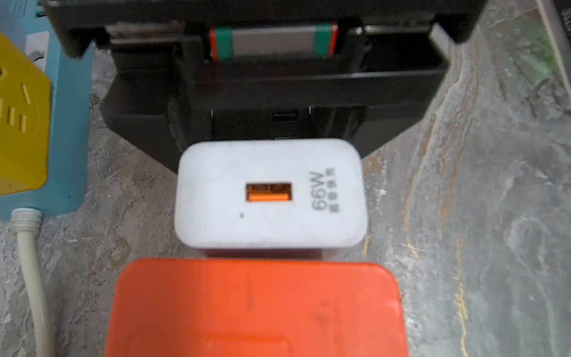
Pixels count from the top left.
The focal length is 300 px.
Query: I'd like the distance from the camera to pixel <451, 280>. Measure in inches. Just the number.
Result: 6.0
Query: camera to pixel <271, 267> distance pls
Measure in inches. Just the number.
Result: 2.5
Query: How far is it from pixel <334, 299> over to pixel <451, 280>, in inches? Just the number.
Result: 4.6
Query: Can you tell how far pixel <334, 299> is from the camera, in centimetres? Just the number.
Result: 6.2
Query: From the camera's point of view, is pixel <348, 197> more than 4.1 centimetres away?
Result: yes
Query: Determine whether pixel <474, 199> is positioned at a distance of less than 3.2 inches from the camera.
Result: no
